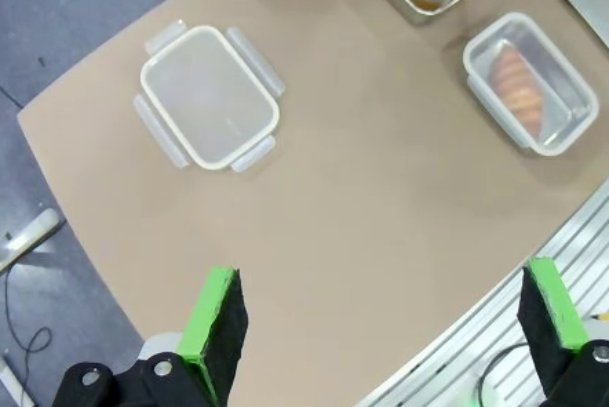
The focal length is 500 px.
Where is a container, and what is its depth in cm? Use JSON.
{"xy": [522, 77], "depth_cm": 69.1}
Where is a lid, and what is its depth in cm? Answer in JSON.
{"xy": [200, 87], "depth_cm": 61.5}
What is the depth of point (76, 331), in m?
1.231
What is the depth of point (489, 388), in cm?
65.3
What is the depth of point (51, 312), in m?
1.229
